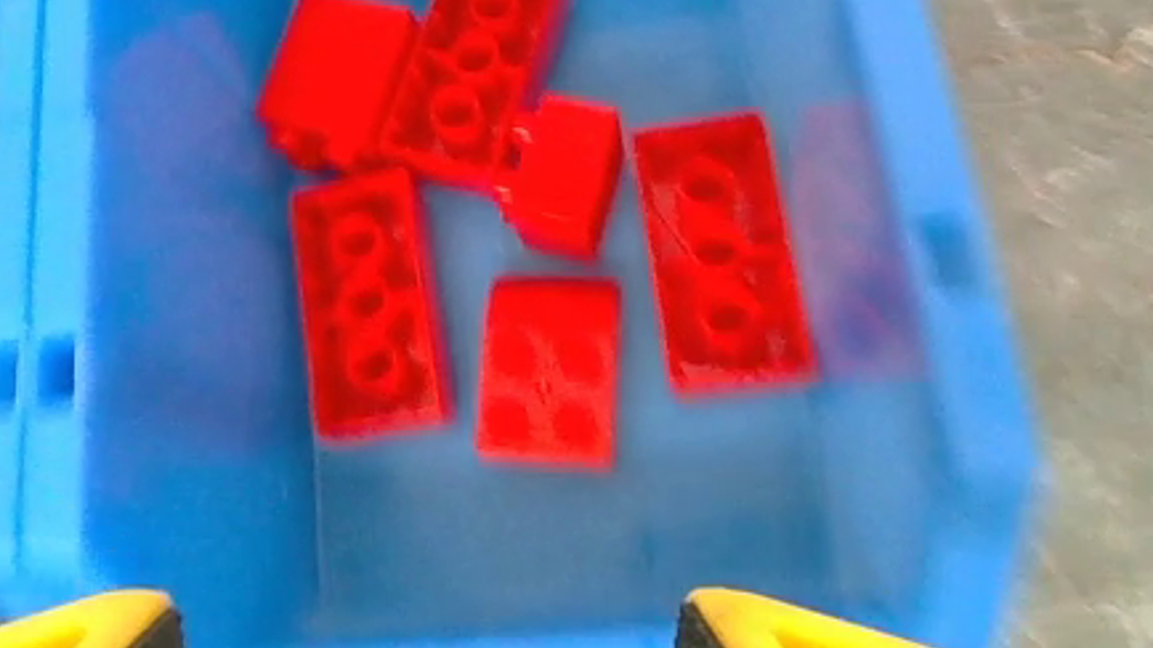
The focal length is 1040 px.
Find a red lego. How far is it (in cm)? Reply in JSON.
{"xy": [737, 327], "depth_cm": 23.8}
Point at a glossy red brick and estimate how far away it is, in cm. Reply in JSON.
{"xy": [553, 327], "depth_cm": 24.9}
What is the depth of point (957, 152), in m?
0.15
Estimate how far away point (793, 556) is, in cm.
24.0
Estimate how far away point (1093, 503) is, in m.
0.23
